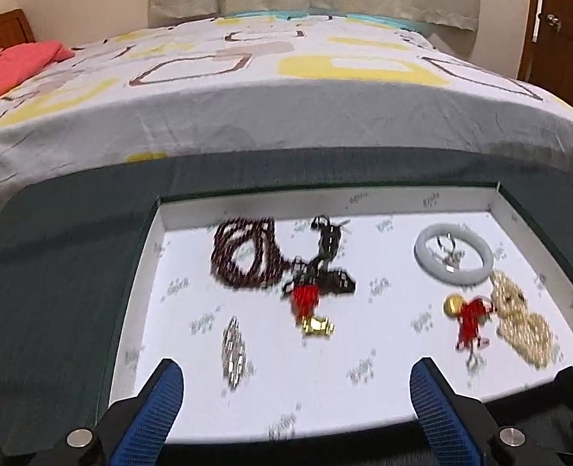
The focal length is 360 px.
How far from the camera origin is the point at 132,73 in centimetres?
65.0

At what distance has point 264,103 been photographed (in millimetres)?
465

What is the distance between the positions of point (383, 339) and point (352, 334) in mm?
21

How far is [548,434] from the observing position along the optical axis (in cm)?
15.2

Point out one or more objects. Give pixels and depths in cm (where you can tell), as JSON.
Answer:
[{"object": "dark green cloth", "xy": [4, 304], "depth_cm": 24.7}, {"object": "pale jade bangle", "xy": [454, 254]}, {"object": "shallow white-lined tray", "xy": [502, 207], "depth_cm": 30.9}, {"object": "bed", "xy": [268, 87], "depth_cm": 46.0}, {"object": "pearl strand", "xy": [525, 327]}]

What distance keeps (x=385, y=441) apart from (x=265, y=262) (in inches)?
6.03

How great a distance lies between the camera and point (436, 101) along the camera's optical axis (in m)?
0.454

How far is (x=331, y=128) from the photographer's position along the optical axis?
474mm

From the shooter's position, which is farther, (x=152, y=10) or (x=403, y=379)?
(x=152, y=10)

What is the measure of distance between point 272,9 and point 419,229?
1634 mm

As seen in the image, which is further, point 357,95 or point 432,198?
point 357,95

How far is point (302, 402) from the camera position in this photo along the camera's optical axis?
0.185 metres

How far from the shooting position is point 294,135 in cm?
47.7

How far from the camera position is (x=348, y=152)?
45.2 cm

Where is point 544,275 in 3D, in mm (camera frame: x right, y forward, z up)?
(218, 248, -30)

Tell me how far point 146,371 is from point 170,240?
0.420ft

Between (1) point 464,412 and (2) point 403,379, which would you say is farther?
(2) point 403,379

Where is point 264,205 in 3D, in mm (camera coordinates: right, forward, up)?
(-19, 309, 23)
